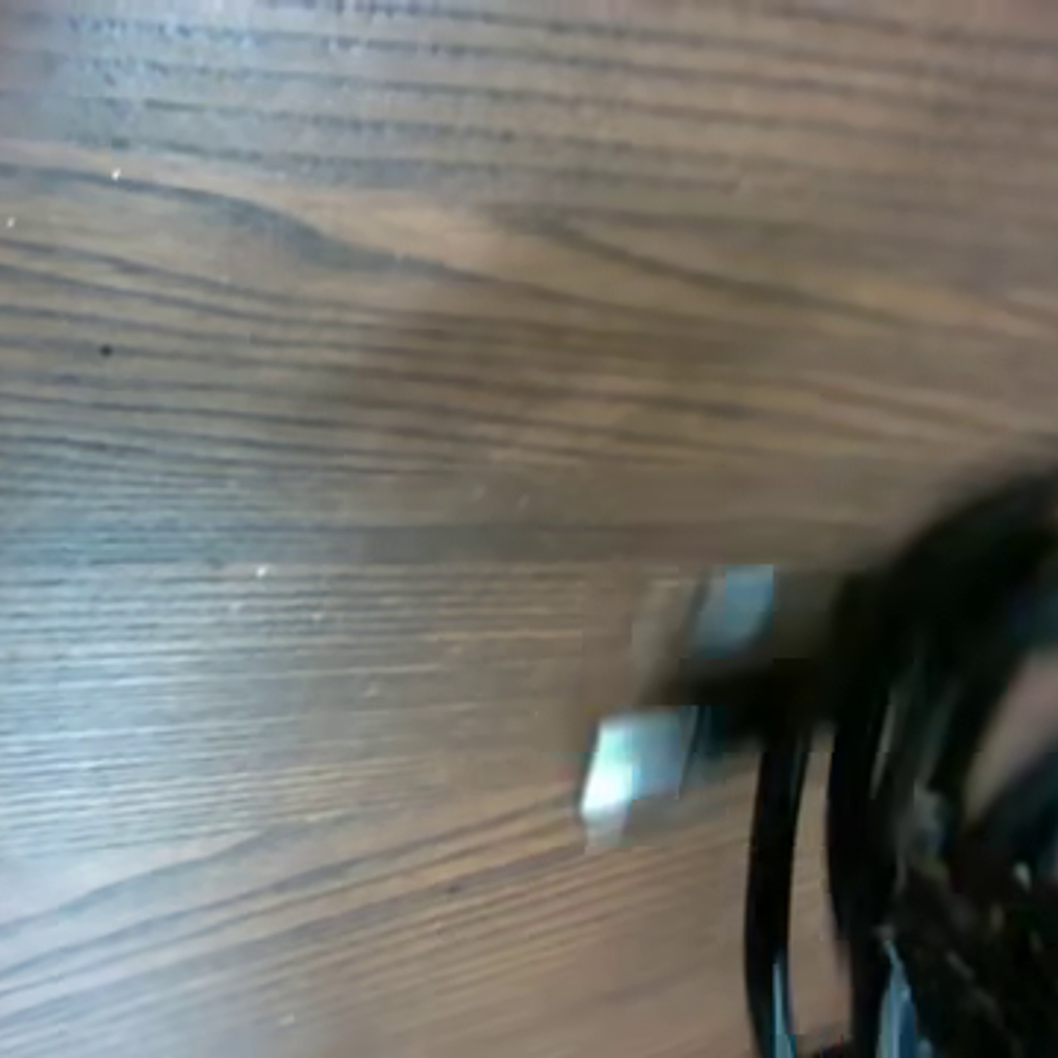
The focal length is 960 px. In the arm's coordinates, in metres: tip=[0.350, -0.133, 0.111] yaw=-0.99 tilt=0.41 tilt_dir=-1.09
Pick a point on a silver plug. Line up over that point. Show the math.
Silver plug: at (671, 706)
Where the gripper would land: (206, 432)
Error right in the picture ≈ 0.129 m
Error up in the picture ≈ -0.110 m
Picture right, in the arm's axes = (cos(yaw), sin(yaw)) = (cos(-0.99), sin(-0.99)) = (0.549, -0.836)
Picture up, in the arm's axes = (-sin(yaw), cos(yaw)) = (0.836, 0.549)
Move = error right × picture right + error up × picture up = 0.129 × (0.549, -0.836) + (-0.110) × (0.836, 0.549) = (-0.021, -0.168) m
New position = tip + move = (0.350, -0.133) + (-0.021, -0.168) = (0.329, -0.301) m
Distance to move = √((-0.021)² + (-0.168)²) = 0.169 m
Lined up before moving (within 0.02 m)? 0.169 ≥ 0.02, so no
